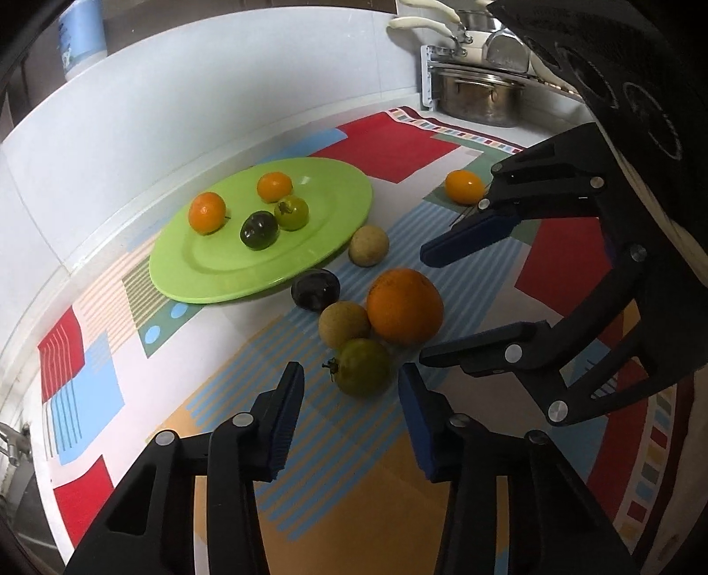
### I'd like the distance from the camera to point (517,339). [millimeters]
In camera coordinates, point (517,339) has a depth of 85 millimeters.

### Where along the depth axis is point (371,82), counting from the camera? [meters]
The depth of point (371,82) is 0.385 meters.

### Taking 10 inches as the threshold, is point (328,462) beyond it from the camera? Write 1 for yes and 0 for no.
0

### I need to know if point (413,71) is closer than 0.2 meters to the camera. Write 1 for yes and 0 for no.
0

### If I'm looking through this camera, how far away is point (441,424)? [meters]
Point (441,424) appears at a camera distance of 0.075 meters.

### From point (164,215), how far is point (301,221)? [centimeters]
The vector from point (164,215) to point (301,221) has a length of 19.0 centimeters.

